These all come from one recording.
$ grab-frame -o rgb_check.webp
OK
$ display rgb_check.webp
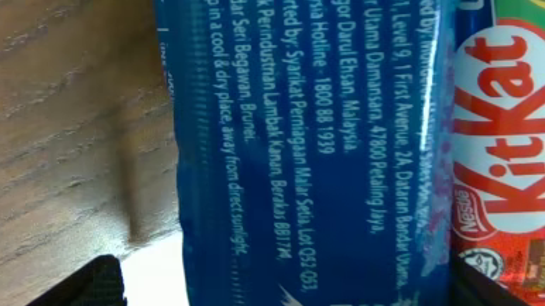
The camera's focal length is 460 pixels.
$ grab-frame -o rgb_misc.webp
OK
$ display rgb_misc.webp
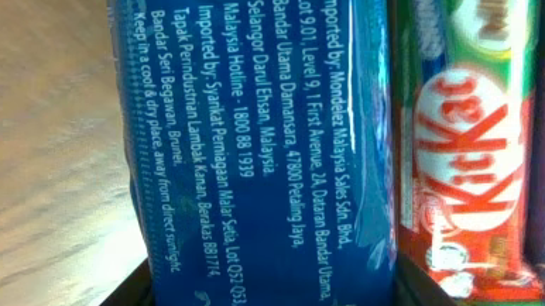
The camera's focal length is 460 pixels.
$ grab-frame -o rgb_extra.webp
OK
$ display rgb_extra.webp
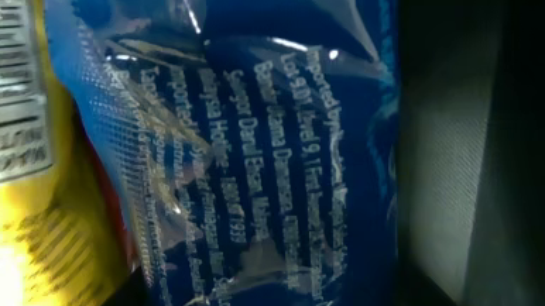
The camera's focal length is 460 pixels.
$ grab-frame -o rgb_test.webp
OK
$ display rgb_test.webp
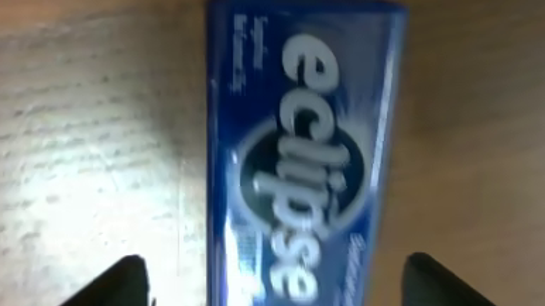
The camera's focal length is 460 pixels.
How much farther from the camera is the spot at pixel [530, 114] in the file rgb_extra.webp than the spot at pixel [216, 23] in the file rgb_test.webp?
2.4 centimeters
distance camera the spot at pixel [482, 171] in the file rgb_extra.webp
12.6 centimeters
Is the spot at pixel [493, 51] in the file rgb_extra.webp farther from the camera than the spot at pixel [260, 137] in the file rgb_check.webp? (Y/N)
Y
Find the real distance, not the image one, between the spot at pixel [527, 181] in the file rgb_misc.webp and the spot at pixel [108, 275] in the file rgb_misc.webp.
11.8 centimeters
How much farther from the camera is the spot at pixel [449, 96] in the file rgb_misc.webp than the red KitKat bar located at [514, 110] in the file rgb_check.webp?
2.1 centimeters
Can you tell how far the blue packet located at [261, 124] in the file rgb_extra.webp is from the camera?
6.7 centimeters
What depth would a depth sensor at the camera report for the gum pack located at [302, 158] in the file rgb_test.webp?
9.8 centimeters
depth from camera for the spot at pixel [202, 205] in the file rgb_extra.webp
7.0 centimeters
